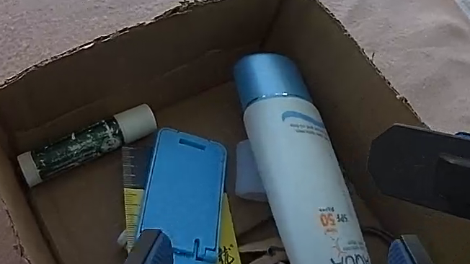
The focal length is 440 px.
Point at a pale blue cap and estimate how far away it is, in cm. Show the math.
Position in the image: (260, 74)
Edges: (236, 83), (300, 75)
Apparent size = √((300 - 236)² + (83 - 75)²) = 64 px
Real size ≈ 3.2 cm
Depth = focal length × real size / apparent size = 440 × 3.2 / 64 = 22.0 cm
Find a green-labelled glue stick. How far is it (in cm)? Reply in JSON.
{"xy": [127, 126], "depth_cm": 20.1}
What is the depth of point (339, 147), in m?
0.24
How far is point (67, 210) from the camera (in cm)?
18.6
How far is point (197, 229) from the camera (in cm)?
18.4
